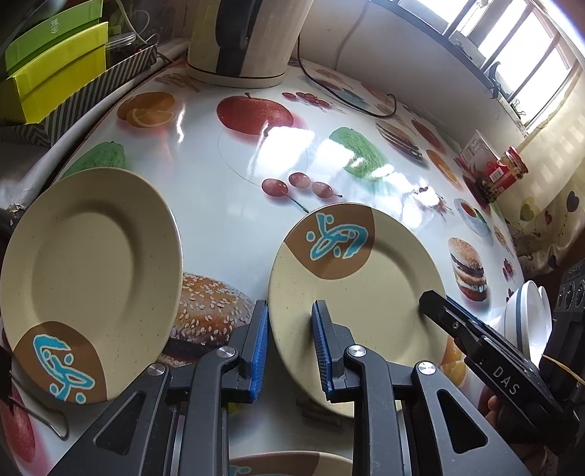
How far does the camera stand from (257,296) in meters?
0.133

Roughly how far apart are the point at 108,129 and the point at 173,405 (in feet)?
0.760

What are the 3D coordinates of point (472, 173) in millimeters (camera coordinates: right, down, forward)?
(416, -155, 399)

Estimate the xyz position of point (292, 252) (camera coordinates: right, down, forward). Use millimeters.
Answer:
(0, 8, 133)

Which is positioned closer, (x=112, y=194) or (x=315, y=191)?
(x=112, y=194)

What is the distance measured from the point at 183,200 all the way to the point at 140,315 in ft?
0.272

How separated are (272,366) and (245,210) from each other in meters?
0.103

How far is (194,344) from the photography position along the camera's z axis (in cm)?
10.8

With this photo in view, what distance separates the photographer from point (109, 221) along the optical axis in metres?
0.112

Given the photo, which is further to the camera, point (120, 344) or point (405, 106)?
point (405, 106)

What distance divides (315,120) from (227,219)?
17.4cm

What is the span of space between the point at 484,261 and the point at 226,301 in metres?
0.342

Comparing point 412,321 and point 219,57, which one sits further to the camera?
point 219,57

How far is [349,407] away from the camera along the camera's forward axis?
0.315 feet

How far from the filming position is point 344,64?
398 millimetres

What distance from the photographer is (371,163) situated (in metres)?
0.240

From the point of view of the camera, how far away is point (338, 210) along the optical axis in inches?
6.19

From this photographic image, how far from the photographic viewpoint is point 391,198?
0.726ft

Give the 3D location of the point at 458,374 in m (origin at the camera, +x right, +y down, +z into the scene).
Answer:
(0.160, 0.128, 0.149)

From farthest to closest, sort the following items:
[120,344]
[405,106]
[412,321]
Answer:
[405,106] > [412,321] > [120,344]

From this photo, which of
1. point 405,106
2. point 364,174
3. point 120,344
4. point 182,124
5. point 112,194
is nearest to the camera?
point 120,344

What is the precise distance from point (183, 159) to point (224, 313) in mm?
122

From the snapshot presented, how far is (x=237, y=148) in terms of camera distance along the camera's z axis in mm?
184
